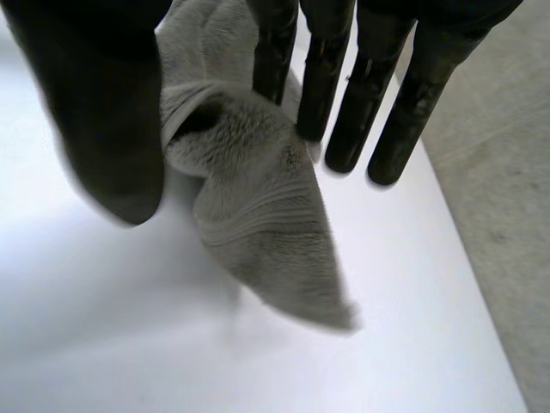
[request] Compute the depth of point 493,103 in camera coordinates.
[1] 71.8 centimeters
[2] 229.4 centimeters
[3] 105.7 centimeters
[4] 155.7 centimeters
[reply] 1
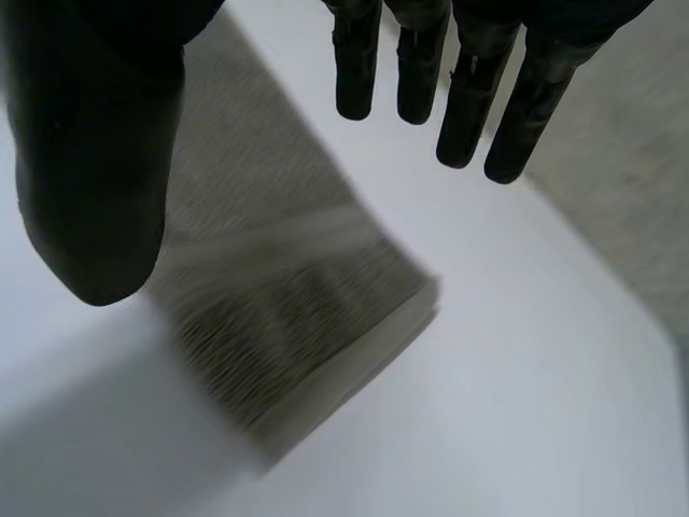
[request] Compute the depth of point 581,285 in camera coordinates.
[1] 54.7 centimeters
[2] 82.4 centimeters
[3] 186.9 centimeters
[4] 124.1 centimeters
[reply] 1
